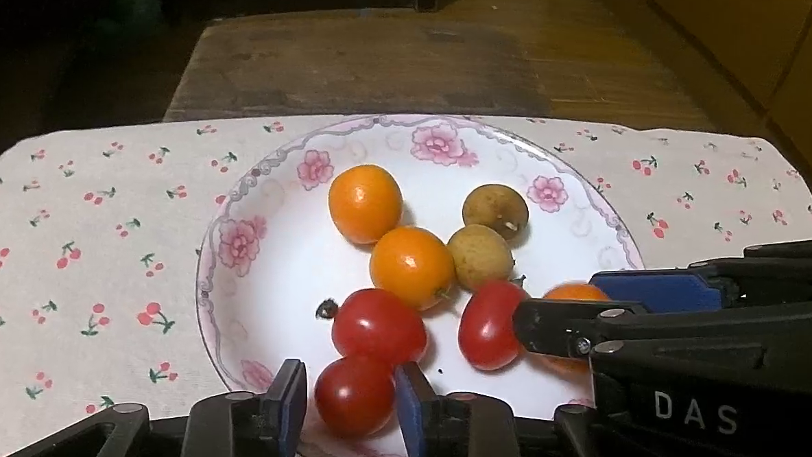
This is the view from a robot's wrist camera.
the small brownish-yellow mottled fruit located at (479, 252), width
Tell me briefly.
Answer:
Around 0.023 m across.
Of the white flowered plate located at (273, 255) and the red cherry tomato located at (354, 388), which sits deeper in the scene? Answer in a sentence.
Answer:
That's the white flowered plate.
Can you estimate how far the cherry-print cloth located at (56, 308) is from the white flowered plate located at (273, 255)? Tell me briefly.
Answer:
Just about 0.111 m.
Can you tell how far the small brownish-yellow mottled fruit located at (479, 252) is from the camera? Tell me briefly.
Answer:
Close to 0.203 m.
